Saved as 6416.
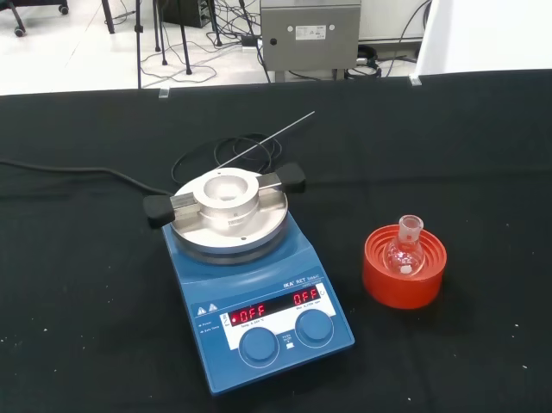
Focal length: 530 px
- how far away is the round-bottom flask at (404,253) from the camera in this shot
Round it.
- Looks like 61 centimetres.
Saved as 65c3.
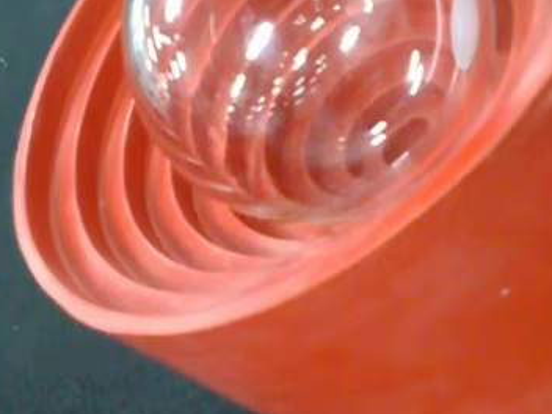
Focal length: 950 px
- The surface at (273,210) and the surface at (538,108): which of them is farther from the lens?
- The more distant is the surface at (273,210).
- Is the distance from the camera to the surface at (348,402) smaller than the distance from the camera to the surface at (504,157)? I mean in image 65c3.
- No.
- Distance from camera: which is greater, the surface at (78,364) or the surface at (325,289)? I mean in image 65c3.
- The surface at (78,364) is deeper.
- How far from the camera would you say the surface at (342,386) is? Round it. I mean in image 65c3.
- The surface at (342,386) sits about 11 centimetres away.
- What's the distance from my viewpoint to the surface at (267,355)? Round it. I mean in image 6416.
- About 53 centimetres from the camera.
